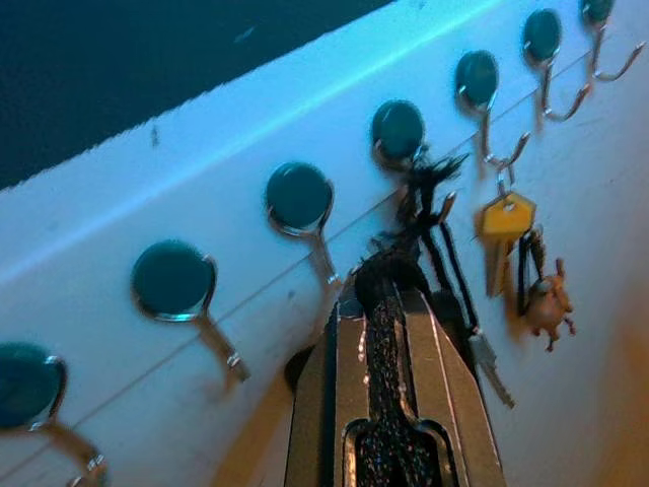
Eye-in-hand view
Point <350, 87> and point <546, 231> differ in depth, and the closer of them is point <350, 87>.
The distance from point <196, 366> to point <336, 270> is 5.4 cm.
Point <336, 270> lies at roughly 14.1 cm from the camera.
